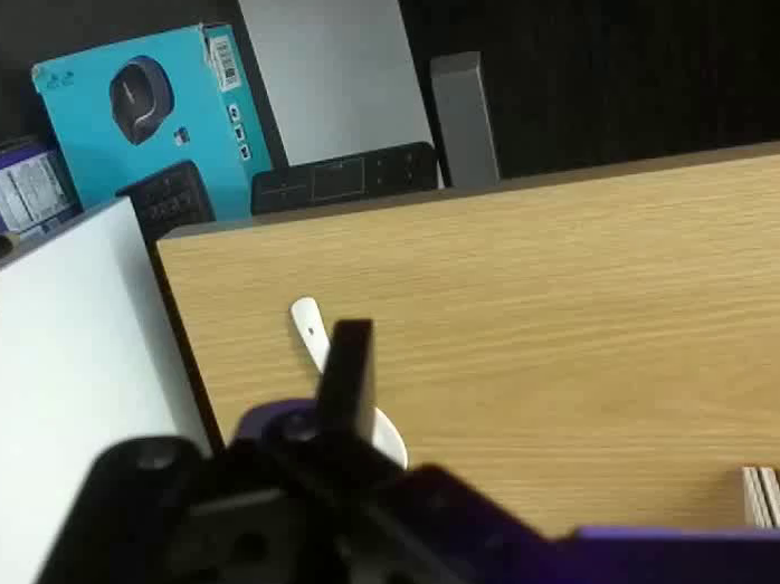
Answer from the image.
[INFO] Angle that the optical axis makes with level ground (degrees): 60°
